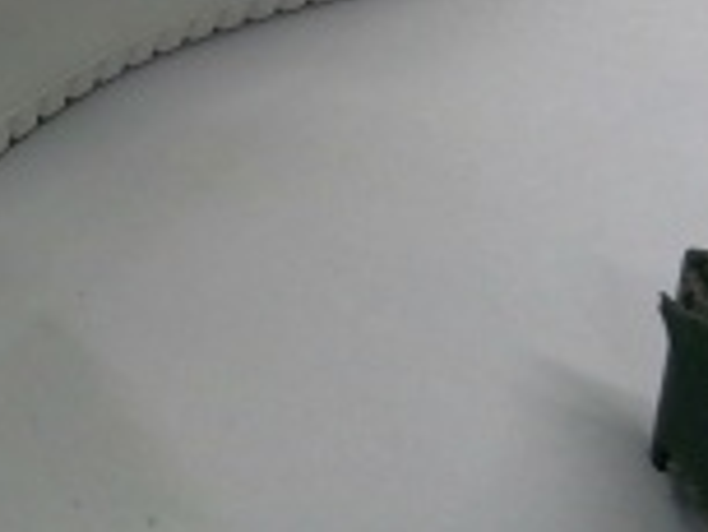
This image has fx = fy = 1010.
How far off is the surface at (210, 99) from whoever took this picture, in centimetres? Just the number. 13.6
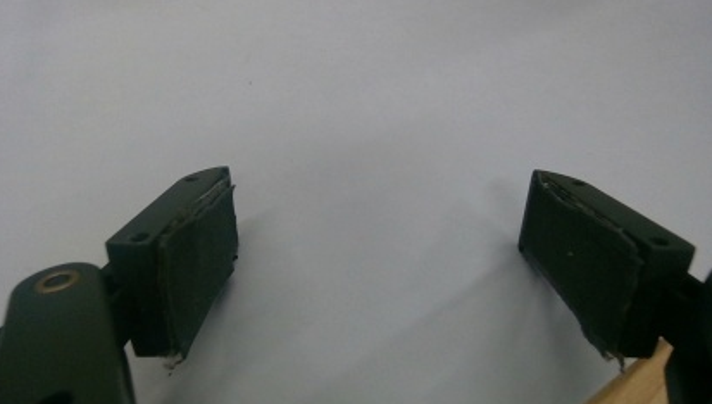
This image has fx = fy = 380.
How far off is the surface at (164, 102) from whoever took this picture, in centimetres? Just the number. 13.6
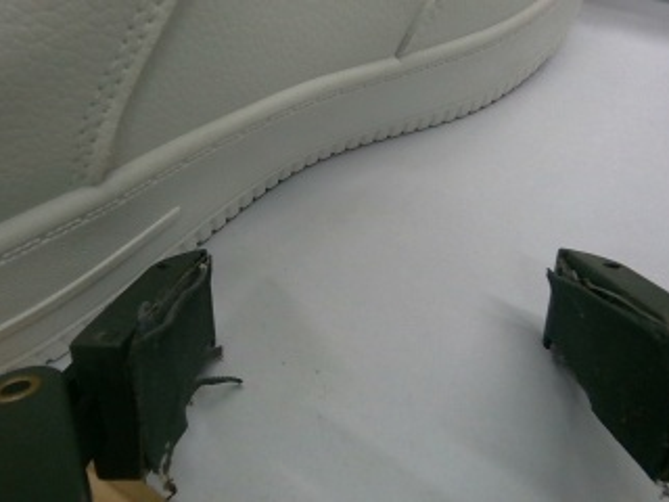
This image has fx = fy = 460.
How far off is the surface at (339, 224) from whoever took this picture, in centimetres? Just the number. 12.7
